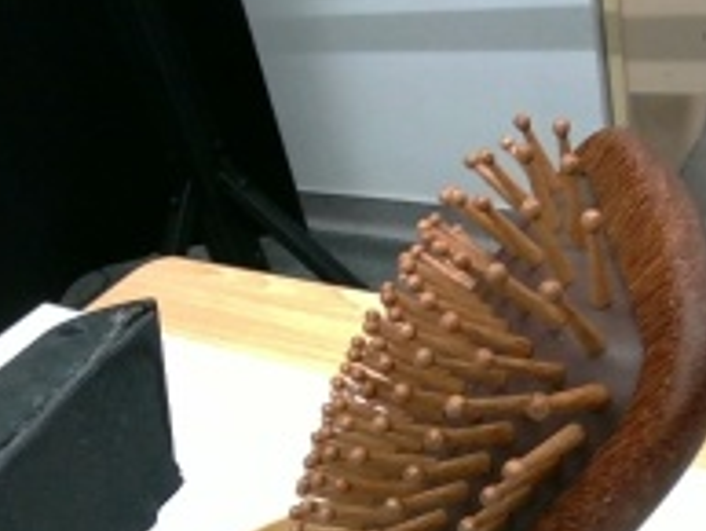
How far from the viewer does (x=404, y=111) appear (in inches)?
62.47

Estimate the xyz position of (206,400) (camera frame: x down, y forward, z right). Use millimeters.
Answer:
(75, 449, -79)

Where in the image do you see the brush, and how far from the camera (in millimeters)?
(524, 433), 112 millimeters

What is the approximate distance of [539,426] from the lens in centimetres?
11.1

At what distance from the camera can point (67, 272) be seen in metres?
1.55

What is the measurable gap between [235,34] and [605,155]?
135.8 centimetres

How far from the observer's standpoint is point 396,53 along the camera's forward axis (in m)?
1.52

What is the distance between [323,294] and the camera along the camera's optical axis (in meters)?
0.54

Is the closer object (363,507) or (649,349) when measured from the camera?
(649,349)

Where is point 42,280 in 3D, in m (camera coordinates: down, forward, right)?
(0.028, 1.515, -0.561)

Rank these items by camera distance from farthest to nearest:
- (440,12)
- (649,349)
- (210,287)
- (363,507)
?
1. (440,12)
2. (210,287)
3. (363,507)
4. (649,349)

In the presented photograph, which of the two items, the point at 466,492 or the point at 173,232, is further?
the point at 173,232

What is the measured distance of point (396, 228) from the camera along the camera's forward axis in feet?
5.81

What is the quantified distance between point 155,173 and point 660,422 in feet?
5.23

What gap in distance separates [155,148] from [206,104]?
0.17 m

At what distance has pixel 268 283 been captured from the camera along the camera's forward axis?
574mm

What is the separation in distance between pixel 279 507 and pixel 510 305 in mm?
281

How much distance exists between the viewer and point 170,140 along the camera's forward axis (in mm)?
1505
